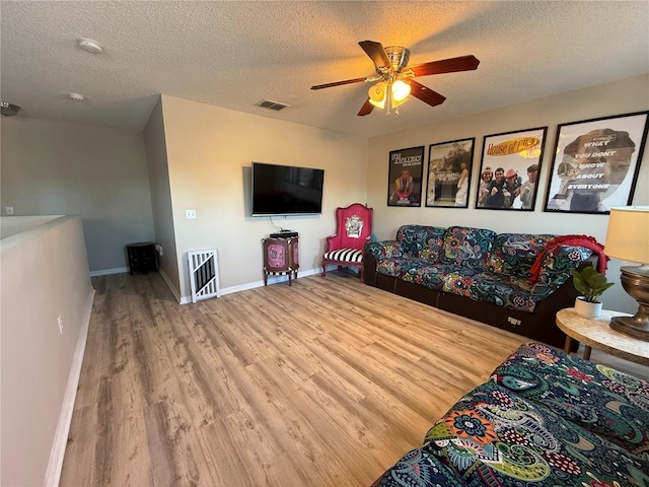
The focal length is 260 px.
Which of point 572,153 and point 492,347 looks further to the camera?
point 572,153

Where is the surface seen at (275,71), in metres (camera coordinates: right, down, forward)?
(-0.45, -1.57, 2.35)

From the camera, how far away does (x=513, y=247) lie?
9.84 ft

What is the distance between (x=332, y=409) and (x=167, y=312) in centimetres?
235

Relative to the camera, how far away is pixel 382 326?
275 cm

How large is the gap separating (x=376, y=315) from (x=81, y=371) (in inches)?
107

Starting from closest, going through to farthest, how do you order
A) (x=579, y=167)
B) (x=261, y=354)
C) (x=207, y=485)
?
1. (x=207, y=485)
2. (x=261, y=354)
3. (x=579, y=167)

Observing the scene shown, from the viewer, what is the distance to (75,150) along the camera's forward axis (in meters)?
4.04

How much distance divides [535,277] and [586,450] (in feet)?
7.01

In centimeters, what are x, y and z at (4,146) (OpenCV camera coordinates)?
(-450, -136, 360)

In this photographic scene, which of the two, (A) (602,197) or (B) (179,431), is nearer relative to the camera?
(B) (179,431)

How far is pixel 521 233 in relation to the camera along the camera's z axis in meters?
3.16

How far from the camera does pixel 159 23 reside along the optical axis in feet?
5.53

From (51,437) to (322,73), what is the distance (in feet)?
10.1

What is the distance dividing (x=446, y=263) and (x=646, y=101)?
236 cm

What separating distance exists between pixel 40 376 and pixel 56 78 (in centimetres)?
274

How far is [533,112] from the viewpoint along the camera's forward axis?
299cm

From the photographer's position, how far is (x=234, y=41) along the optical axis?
1.89 meters

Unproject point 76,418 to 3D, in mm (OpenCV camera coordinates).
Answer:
(-1533, 1081, 1583)

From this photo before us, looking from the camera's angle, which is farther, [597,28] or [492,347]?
[492,347]

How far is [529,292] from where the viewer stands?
2.54 metres

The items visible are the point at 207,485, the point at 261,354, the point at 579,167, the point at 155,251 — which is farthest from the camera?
the point at 155,251

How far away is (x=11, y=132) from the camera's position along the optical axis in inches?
142
